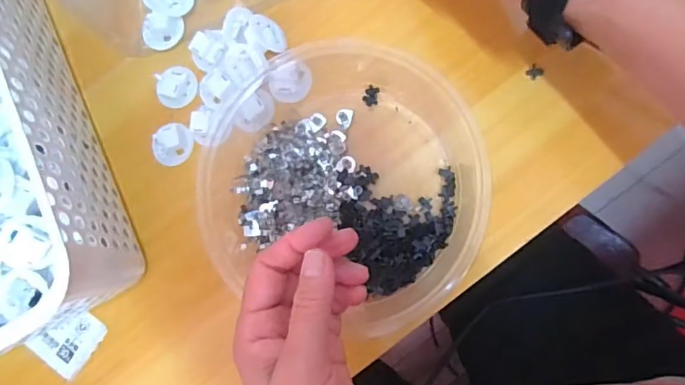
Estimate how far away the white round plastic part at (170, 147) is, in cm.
38.3
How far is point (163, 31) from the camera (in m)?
0.39
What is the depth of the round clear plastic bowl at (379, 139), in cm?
34.4
